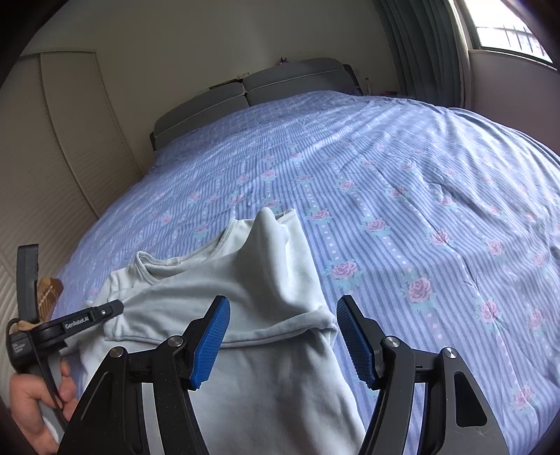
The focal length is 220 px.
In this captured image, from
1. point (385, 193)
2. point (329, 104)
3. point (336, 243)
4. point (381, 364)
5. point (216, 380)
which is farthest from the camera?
point (329, 104)

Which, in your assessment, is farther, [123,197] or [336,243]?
[123,197]

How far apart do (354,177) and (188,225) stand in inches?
10.01

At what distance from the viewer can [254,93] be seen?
1.46 metres

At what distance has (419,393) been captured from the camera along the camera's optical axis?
9.2 centimetres

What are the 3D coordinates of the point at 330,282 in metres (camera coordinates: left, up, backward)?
(-0.039, -0.034, -0.173)

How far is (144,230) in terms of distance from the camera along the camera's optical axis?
0.35 m

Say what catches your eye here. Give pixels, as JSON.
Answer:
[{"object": "window", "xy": [508, 31]}]

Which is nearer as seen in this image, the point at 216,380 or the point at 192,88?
the point at 216,380

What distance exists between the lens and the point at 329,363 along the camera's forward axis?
0.12 metres

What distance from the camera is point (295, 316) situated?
13.8 cm

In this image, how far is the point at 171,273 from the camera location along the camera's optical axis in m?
0.23

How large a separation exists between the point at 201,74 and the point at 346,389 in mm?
2308

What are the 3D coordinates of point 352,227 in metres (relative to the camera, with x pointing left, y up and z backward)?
(-0.071, 0.014, -0.214)

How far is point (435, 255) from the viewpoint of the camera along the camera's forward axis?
156mm

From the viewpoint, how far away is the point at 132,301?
0.714 ft

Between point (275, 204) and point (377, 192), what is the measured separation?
0.13 m

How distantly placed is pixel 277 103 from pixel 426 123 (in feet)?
3.63
